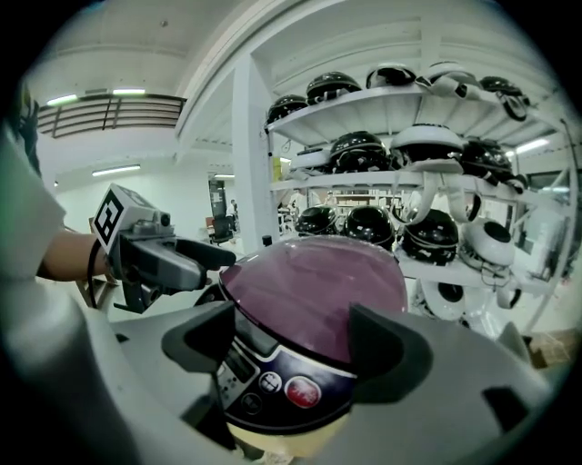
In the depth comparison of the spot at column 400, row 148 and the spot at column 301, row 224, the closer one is the spot at column 400, row 148.
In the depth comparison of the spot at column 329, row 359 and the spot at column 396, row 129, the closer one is the spot at column 329, row 359.
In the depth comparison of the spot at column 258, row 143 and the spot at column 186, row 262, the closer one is the spot at column 186, row 262.
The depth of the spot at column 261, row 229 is 982 mm.
